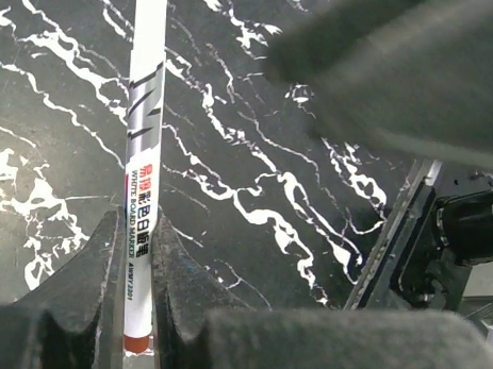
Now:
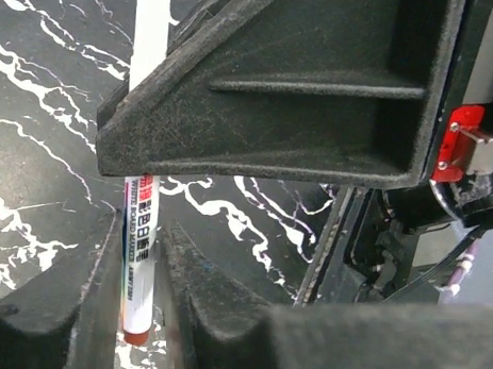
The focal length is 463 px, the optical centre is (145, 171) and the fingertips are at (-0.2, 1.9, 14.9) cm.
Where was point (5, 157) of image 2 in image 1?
[58, 145]
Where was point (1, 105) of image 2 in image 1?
[58, 92]
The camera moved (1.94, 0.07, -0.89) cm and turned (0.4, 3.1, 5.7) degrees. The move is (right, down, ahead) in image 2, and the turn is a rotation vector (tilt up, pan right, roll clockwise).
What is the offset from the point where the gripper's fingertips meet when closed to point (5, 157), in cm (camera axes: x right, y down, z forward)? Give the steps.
Same point in image 1: (58, 145)
Lens distortion: small
Corrected for the turn = (58, 145) rotated by (-0.4, -3.1, -5.7) degrees = (30, 158)
Parallax in x = 30 - 5 = 25 px
Pixels from centre = 30 - 145 = -115 px
Depth = (focal length * move right - pixels from centre * move ahead) / parallax = (463 * 1.94 - (-115) * (-0.89)) / 25 = (898.22 - 102.35) / 25 = 795.87 / 25 = 31.8 cm
Right of the camera = (x - centre x) * depth / focal length = (5 - 145) * 31.8 / 463 = -9.6 cm
Down from the camera = (y - centre y) * depth / focal length = (157 - 171) * 31.8 / 463 = -1.0 cm
Offset = (right, down, depth) - fingertips = (-9.6, -1.0, 31.8) - (-0.2, 1.9, 14.9) = (-9.4, -2.9, 16.9) cm
Would closing now pinch that exact spot? no
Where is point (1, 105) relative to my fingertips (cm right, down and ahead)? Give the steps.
Same point in image 1: (58, 92)
Lens distortion: small
Corrected for the turn = (58, 92) rotated by (-0.4, -3.1, -5.7) degrees = (25, 105)
Parallax in x = 25 - 1 = 24 px
Pixels from centre = 25 - 145 = -120 px
Depth = (focal length * move right - pixels from centre * move ahead) / parallax = (463 * 1.94 - (-120) * (-0.89)) / 24 = (898.22 - 106.8) / 24 = 791.42 / 24 = 33.0 cm
Right of the camera = (x - centre x) * depth / focal length = (1 - 145) * 33.0 / 463 = -10.3 cm
Down from the camera = (y - centre y) * depth / focal length = (105 - 171) * 33.0 / 463 = -4.7 cm
Offset = (right, down, depth) - fingertips = (-10.3, -4.7, 33.0) - (-0.2, 1.9, 14.9) = (-10.1, -6.6, 18.1) cm
Would closing now pinch that exact spot? no
